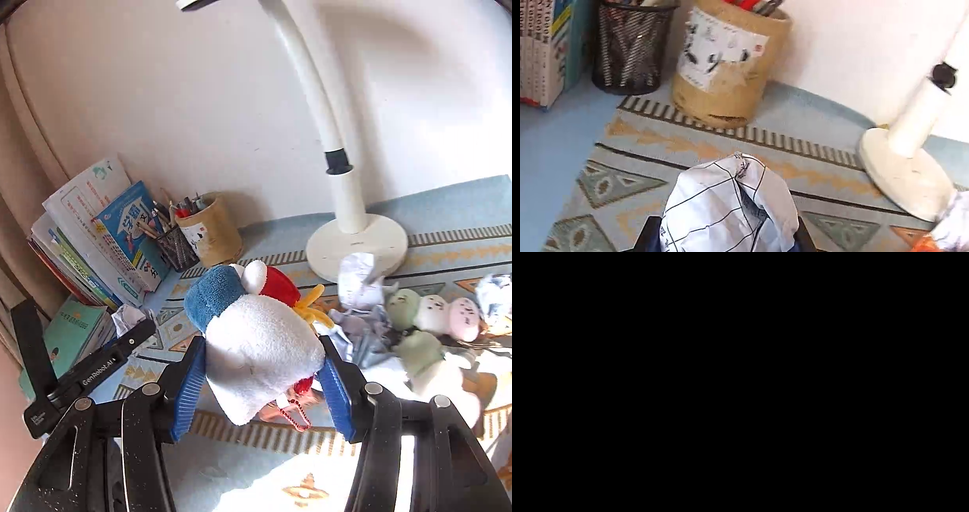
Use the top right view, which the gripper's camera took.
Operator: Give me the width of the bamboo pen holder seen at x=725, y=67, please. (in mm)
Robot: about 89 mm
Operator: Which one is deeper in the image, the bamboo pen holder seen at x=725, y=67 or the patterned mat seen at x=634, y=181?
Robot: the bamboo pen holder
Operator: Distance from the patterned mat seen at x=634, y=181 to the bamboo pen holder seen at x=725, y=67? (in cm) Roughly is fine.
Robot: about 13 cm
